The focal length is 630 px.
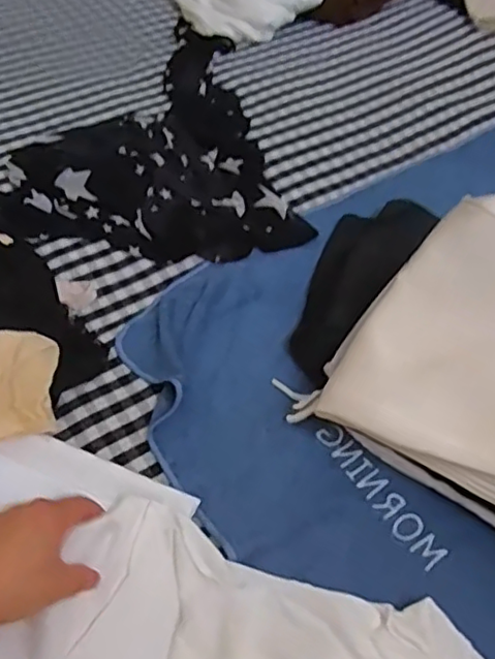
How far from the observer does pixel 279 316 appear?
0.703 m

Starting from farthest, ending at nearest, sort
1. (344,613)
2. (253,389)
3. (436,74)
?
1. (436,74)
2. (253,389)
3. (344,613)

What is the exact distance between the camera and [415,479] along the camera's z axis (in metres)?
0.592

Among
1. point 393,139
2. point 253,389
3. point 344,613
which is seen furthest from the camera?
point 393,139

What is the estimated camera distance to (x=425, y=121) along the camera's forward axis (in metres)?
0.932

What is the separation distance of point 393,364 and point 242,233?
10.64 inches

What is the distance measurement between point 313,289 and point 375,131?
32.1cm

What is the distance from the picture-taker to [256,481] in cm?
59.3

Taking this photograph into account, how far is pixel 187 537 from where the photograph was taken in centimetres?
53.1

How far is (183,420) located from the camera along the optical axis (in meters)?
0.620

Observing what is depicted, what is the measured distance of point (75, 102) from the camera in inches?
35.96

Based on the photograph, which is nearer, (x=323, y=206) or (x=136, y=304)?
(x=136, y=304)

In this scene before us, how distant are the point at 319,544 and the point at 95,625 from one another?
0.664 ft

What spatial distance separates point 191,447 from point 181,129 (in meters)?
0.444

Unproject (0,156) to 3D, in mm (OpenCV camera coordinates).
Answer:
(-329, -230, 816)

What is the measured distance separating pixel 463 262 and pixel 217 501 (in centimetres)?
32.3

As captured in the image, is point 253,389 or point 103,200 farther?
point 103,200

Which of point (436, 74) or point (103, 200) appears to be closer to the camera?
point (103, 200)

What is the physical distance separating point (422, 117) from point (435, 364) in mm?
502

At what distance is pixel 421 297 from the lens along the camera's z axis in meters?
0.607

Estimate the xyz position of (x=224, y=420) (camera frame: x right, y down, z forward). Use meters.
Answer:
(-0.023, 0.091, 0.626)

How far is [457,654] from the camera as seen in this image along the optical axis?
0.497 meters

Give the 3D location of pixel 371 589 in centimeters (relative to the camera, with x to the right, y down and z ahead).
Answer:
(10.4, 21.8, 53.4)
